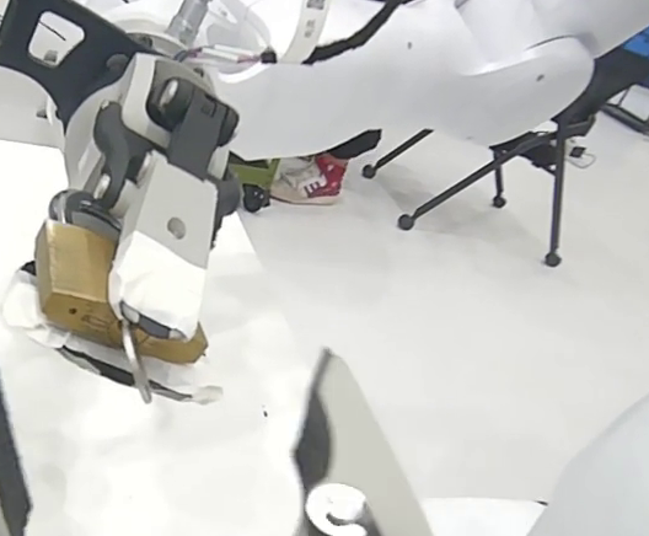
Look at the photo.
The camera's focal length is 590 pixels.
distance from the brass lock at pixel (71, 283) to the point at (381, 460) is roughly 7.9 centimeters
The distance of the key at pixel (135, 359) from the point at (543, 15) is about 44.9 centimeters.
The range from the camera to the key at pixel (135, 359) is 13.5 centimeters.
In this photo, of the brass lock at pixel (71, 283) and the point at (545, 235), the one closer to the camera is the brass lock at pixel (71, 283).
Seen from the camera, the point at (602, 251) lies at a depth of 316.4 centimeters.
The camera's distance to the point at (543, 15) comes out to 48.8 centimeters.
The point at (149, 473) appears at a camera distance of 31.4 centimeters.
